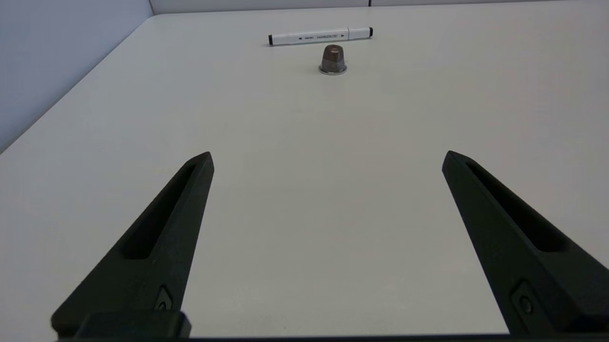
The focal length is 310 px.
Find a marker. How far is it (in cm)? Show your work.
Pixel: (348, 33)
Endpoints: (269, 40), (372, 31)
Apparent size = sqrt((372 - 269)^2 + (40 - 31)^2) = 103 px
True size: about 15.4 cm
Depth = focal length * true size / apparent size = 310 * 15.4 / 103 = 46.3 cm
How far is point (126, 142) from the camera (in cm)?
29.7
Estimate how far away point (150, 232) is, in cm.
8.2
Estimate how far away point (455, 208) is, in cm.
22.5
